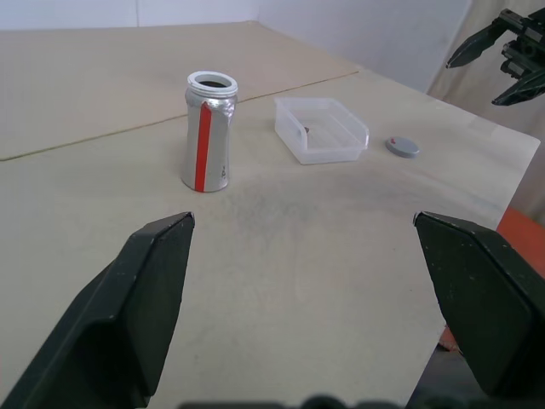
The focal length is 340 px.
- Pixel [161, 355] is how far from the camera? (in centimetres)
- 7.5 centimetres.
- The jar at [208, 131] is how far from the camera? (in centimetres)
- 30.3 centimetres.
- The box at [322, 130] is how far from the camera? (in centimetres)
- 49.3 centimetres.
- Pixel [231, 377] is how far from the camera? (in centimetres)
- 20.1 centimetres.
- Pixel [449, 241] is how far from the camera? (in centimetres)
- 8.5 centimetres.
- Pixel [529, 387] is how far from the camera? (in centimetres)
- 6.1 centimetres.
